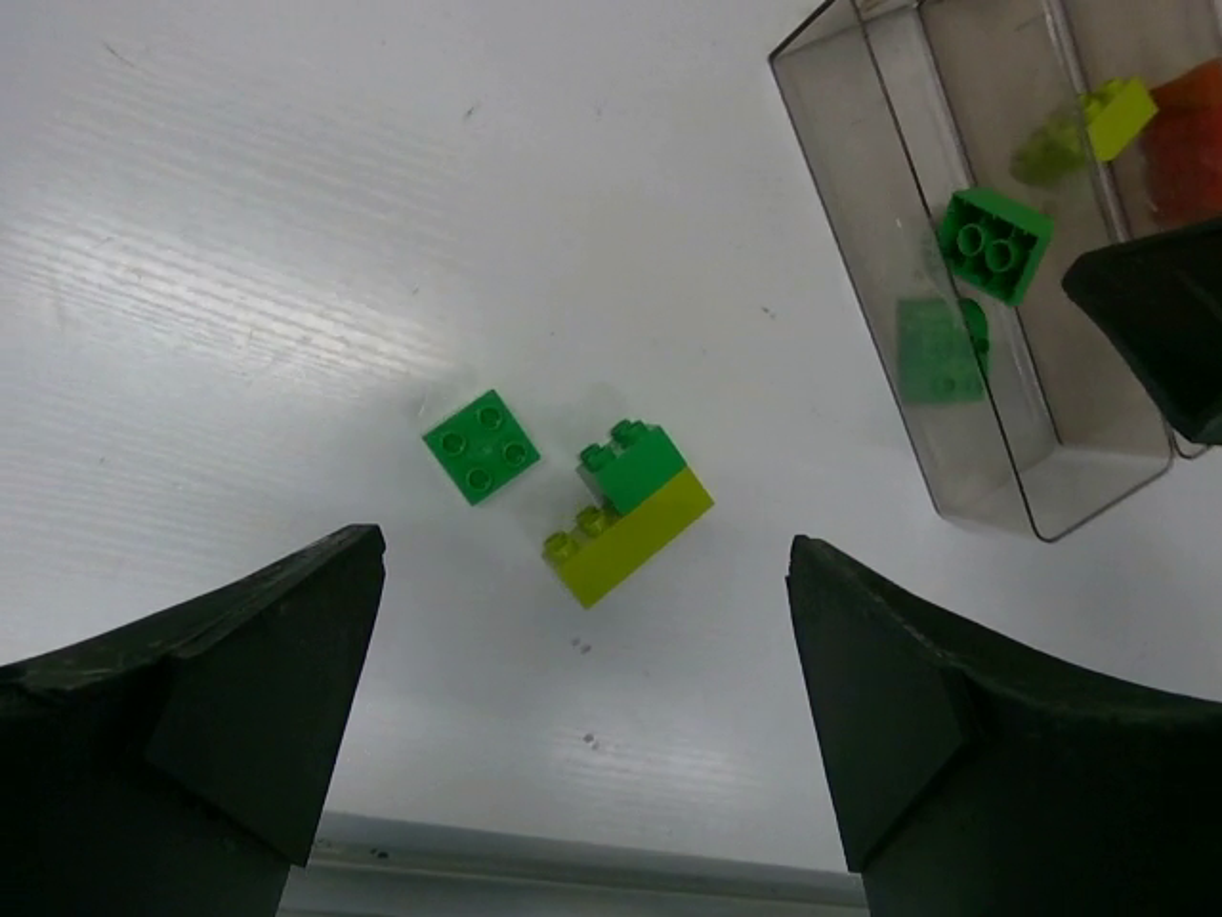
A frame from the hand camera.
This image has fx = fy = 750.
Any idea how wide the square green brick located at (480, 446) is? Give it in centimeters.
3.1 cm
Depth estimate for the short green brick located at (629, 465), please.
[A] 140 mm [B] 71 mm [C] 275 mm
C
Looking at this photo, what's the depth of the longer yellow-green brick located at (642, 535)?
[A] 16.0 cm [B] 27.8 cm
B
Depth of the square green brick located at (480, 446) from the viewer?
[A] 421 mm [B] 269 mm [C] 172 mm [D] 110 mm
B
